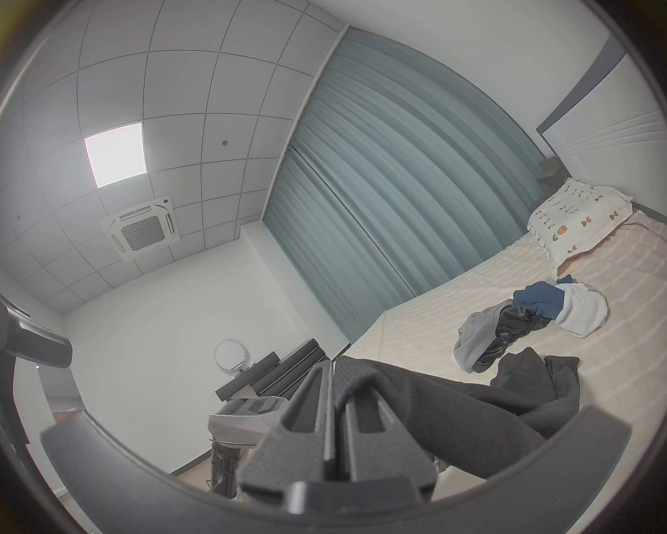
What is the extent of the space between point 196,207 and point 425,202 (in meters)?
2.805

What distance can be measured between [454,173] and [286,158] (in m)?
2.189

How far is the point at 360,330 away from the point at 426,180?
2211 mm

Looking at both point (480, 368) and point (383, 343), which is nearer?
point (480, 368)

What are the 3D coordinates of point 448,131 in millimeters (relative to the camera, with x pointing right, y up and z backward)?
(924, 1085, -1121)

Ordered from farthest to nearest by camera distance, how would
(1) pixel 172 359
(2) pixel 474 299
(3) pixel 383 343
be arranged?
(1) pixel 172 359 > (3) pixel 383 343 > (2) pixel 474 299

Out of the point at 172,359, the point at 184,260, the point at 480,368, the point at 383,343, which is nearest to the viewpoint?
the point at 480,368

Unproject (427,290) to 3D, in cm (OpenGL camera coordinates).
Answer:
(98.0, -24.6, -177.7)

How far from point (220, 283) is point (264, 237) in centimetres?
115.3

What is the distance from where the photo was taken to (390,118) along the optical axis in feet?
4.437

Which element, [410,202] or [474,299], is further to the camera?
[410,202]

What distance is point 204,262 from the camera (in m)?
2.880

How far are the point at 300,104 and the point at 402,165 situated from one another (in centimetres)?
152.0

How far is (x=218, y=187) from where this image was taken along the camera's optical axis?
2115 millimetres

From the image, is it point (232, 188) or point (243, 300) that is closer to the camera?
point (232, 188)

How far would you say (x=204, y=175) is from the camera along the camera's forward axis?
71.07 inches

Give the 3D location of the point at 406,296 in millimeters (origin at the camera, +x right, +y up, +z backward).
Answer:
(820, -334, -1976)

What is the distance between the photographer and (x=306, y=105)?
1.800m

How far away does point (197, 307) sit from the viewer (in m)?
2.498

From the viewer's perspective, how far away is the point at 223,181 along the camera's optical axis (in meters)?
2.106

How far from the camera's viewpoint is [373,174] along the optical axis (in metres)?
1.705

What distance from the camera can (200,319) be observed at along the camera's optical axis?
2.444 meters

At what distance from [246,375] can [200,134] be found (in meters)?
2.940
